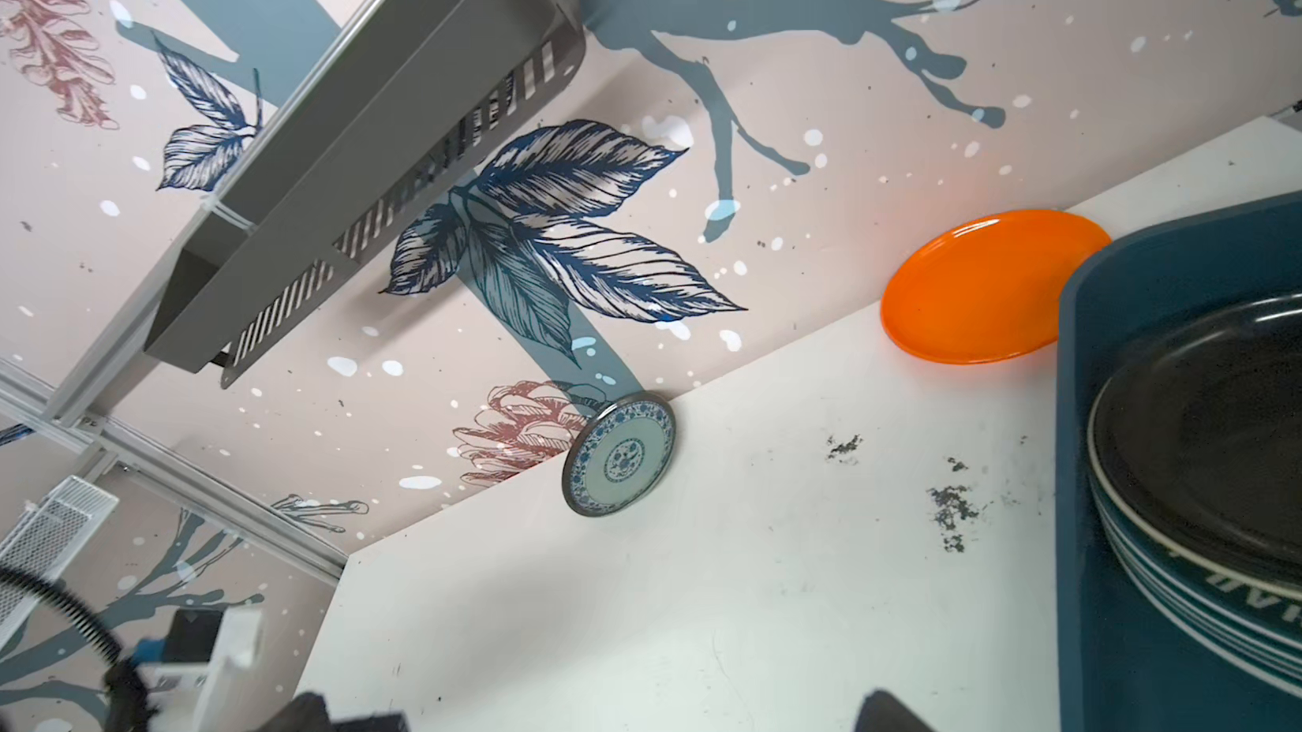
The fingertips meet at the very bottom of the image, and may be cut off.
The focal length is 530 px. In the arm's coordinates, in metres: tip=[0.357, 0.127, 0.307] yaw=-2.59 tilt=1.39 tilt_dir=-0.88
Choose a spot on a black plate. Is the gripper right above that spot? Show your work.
Black plate: at (1225, 416)
Spot straight below the gripper: below the picture
Gap right in the picture ≈ 0.206 m
Gap up in the picture ≈ 0.152 m
Picture right, in the arm's axes = (cos(yaw), sin(yaw)) = (cos(-2.59), sin(-2.59)) = (-0.852, -0.524)
Picture up, in the arm's axes = (-sin(yaw), cos(yaw)) = (0.524, -0.852)
Move = gap right * picture right + gap up * picture up = 0.206 * (-0.852, -0.524) + 0.152 * (0.524, -0.852) = (-0.096, -0.237) m
Target = tip + move = (0.357, 0.127) + (-0.096, -0.237) = (0.261, -0.110) m
Distance to move = sqrt((-0.096)^2 + (-0.237)^2) = 0.256 m
Lined up (within 0.02 m)? 0.256 >= 0.02, so no
